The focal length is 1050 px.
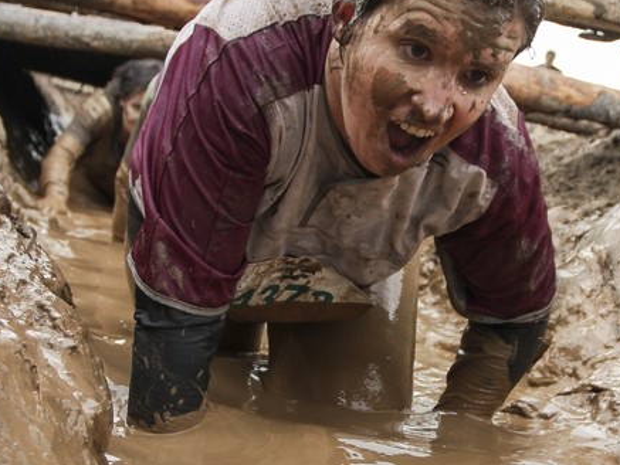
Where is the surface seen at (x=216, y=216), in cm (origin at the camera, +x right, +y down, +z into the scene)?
(-19, -3, 215)

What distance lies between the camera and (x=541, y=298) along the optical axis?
105 inches

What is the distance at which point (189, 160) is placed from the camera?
213cm

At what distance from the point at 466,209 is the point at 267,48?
1.97 feet

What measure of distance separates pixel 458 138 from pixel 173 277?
2.24 feet

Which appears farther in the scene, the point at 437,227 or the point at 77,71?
the point at 77,71

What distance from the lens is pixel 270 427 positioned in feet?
7.83

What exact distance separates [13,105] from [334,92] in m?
5.86

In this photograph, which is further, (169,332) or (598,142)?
(598,142)

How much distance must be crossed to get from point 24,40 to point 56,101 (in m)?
2.54

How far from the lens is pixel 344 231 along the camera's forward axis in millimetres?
2528

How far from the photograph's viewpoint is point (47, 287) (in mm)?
2061

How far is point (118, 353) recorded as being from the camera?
3033 millimetres

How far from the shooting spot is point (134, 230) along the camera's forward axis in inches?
109

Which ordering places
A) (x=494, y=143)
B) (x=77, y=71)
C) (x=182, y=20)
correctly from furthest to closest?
(x=77, y=71), (x=182, y=20), (x=494, y=143)

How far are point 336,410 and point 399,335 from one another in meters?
0.32

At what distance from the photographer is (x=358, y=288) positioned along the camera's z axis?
9.11ft

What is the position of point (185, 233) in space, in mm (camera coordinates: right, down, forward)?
(-254, 1, 2154)

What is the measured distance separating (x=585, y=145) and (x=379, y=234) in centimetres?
306

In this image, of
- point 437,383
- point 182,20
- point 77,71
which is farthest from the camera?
point 77,71

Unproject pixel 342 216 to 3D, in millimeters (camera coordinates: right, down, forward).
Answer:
(76, -38, 2460)

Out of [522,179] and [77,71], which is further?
[77,71]

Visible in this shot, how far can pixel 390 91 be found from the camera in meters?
2.03
